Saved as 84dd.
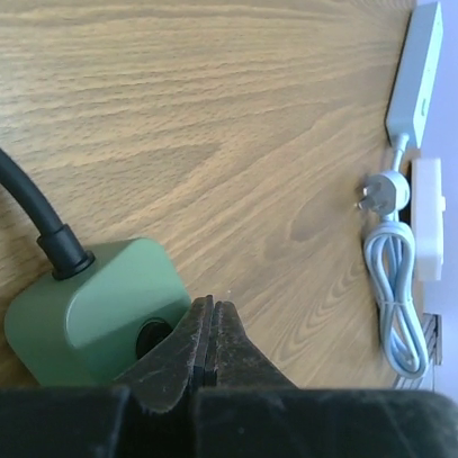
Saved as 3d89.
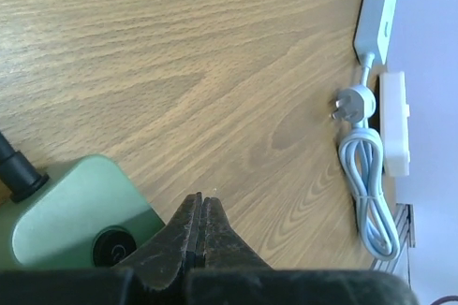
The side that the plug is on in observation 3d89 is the right.
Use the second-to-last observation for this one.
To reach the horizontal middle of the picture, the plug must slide left.
